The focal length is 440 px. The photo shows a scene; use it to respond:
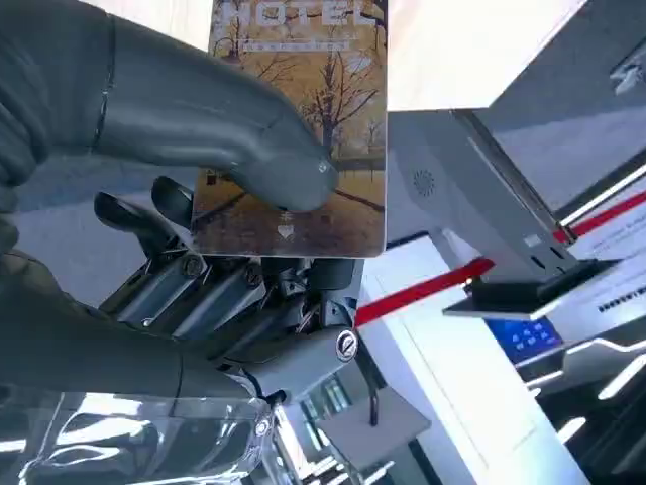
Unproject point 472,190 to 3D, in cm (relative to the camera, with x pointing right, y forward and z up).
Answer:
(46.7, 136.3, 16.2)

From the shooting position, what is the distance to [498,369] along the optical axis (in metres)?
3.935

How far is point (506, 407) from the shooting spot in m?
3.754

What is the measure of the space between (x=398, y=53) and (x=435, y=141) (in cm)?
107.7

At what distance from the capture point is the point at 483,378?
382.8 cm

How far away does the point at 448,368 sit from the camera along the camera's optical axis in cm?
376.3

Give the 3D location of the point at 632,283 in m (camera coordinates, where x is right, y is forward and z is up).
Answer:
(5.839, 8.194, -0.772)

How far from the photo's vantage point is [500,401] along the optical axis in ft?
12.354

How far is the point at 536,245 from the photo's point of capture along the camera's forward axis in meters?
1.323

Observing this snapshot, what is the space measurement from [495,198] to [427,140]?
282mm

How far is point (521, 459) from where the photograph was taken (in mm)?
3548

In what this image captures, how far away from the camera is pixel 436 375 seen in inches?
145.02

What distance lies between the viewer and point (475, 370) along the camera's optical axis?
3842mm

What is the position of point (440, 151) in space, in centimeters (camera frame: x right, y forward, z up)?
(37.7, 140.5, 29.4)
